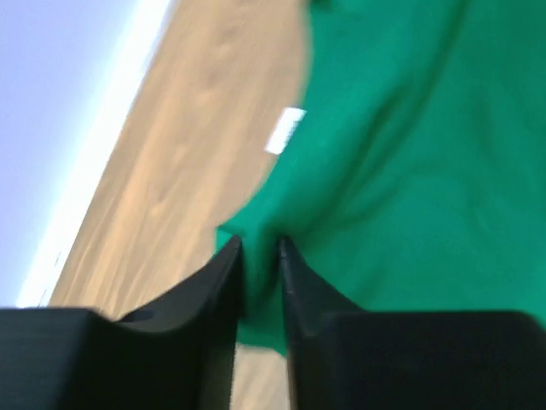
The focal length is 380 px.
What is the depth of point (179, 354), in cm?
5.9
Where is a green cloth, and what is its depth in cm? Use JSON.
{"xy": [429, 153], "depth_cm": 18.8}
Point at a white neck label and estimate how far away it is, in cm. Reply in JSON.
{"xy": [285, 130], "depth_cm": 24.8}
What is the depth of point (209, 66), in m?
0.277
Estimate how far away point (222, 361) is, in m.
0.099
